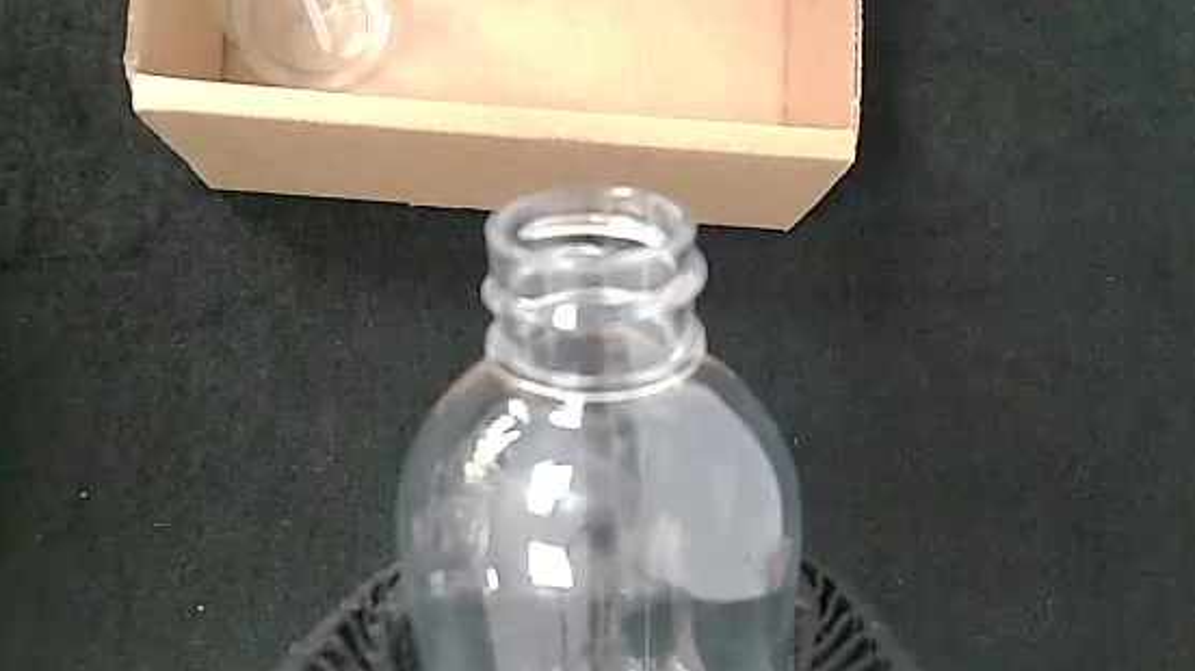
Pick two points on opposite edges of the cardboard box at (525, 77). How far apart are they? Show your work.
True span ~ 15.1 cm
Edges: (128, 77), (858, 77)
Span in the image = 858 - 128 = 730 px
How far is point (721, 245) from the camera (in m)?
0.26
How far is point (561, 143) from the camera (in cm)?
20.4
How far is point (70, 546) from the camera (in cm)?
23.7
